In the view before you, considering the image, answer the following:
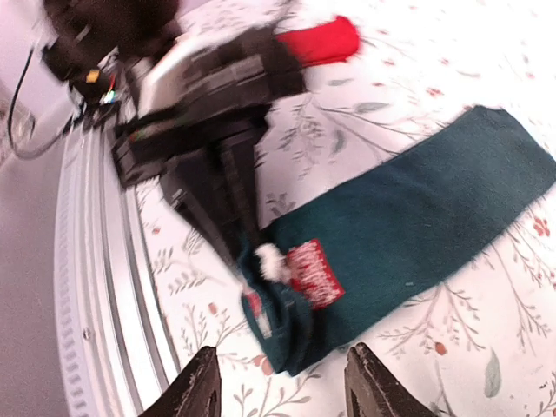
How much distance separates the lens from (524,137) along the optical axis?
0.16 meters

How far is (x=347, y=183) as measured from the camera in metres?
0.19

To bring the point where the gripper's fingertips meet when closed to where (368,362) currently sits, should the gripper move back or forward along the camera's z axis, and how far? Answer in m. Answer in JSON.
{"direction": "back", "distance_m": 0.018}

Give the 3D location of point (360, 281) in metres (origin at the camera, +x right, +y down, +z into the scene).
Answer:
(0.043, 0.040, 0.151)

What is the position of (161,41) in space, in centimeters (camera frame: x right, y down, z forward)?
(-7.2, -10.1, 15.1)

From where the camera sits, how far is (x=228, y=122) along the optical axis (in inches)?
5.83

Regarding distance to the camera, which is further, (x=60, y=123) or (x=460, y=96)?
(x=60, y=123)

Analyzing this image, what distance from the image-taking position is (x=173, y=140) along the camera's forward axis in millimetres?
135

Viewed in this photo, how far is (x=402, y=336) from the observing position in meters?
0.14

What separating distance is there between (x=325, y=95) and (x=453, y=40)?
157mm

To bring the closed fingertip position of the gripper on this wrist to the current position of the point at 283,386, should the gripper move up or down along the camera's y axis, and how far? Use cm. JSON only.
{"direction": "down", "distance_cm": 4.6}

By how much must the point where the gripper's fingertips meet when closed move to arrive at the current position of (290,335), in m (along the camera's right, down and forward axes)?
(0.004, 0.008, 0.037)

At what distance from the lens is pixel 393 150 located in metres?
0.19

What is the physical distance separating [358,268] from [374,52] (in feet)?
0.71

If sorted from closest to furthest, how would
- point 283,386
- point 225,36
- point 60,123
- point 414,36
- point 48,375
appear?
1. point 283,386
2. point 48,375
3. point 414,36
4. point 225,36
5. point 60,123

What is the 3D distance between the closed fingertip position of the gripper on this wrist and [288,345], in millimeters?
38

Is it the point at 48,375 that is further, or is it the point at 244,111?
the point at 48,375

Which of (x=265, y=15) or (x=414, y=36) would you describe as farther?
(x=265, y=15)

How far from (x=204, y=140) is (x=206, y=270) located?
0.304 feet

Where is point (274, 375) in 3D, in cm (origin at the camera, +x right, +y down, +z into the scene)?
(-0.3, 9.4, 14.6)

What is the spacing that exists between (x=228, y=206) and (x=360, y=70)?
0.608ft

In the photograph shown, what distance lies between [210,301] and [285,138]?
0.441 ft

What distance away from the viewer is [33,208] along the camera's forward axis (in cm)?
33.0

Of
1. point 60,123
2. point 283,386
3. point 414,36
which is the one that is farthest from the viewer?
point 60,123

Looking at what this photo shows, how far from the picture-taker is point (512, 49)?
20.6 cm

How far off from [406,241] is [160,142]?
139 millimetres

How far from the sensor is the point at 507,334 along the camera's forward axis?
0.377ft
